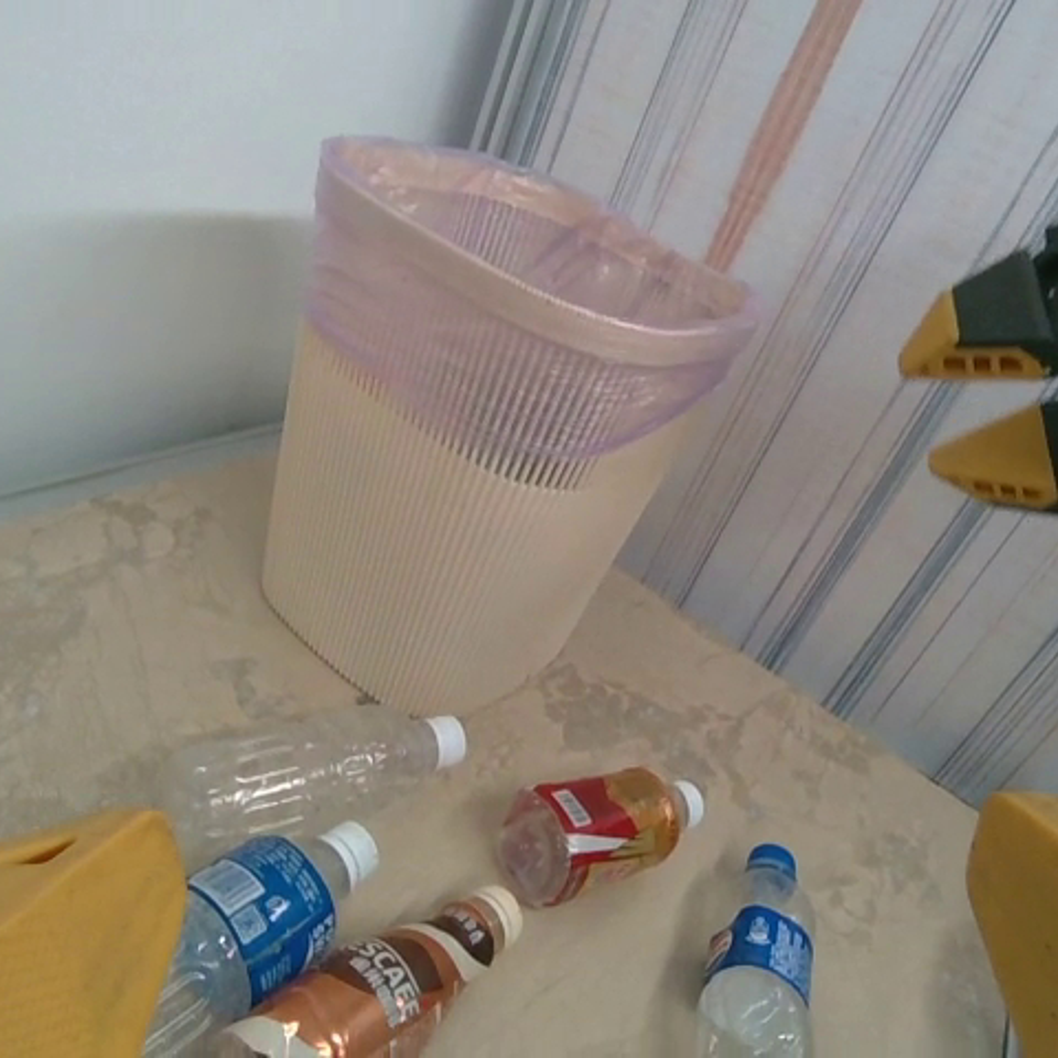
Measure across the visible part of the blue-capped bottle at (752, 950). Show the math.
Real span ≈ 5.4 cm
Opposite edges: (711, 950), (813, 952)
Apparent span = √((813 − 711)² + (952 − 950)²) = 102 px
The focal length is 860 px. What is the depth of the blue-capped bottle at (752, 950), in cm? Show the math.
Distance from the camera = focal length × real span ÷ apparent span = 860 × 5.4 ÷ 102 = 45.5 cm
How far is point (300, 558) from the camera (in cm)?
56.6
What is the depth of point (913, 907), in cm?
59.0
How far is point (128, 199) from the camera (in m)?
0.637
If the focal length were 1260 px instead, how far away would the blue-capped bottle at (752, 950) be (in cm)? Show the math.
Distance from the camera = focal length × real span ÷ apparent span = 1260 × 5.4 ÷ 102 = 66.7 cm
